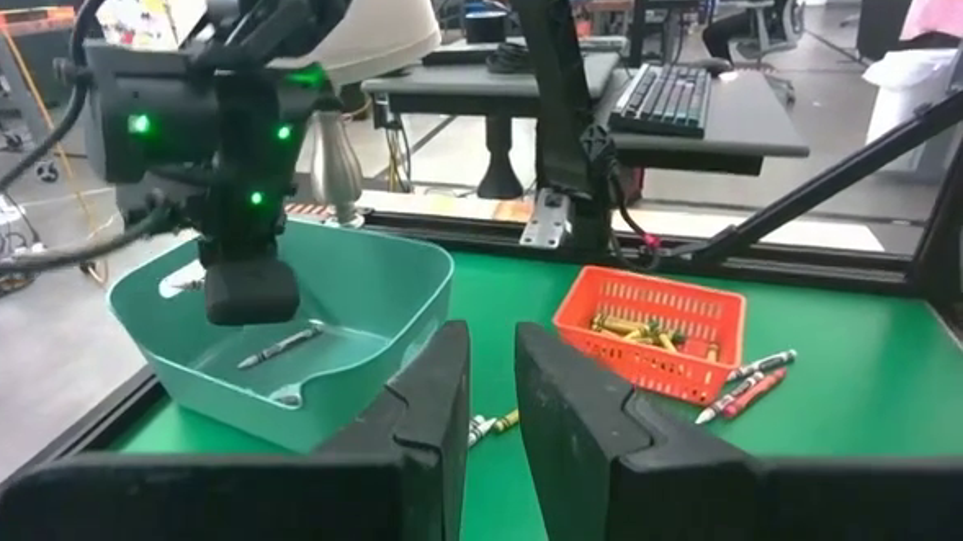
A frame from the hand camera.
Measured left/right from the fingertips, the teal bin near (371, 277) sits 3.3 inches left.
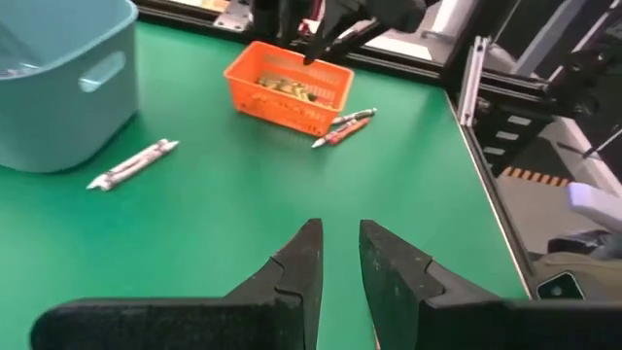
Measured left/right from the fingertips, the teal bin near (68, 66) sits 8.1 inches left.
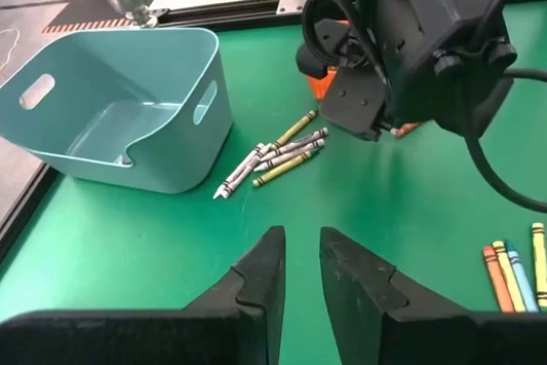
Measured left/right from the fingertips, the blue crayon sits 7.8 inches right.
